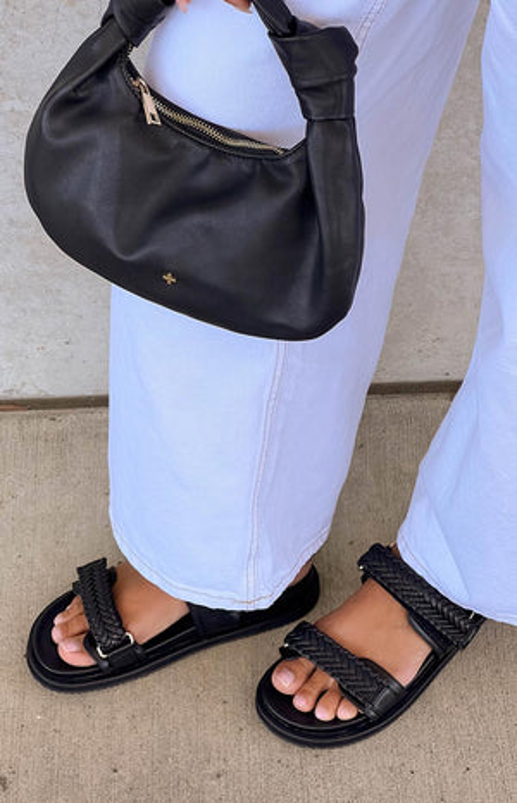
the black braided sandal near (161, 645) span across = 0.3 ft
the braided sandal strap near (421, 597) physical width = 0.1 ft
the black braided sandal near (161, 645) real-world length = 0.8 ft
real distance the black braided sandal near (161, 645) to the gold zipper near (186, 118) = 1.7 ft
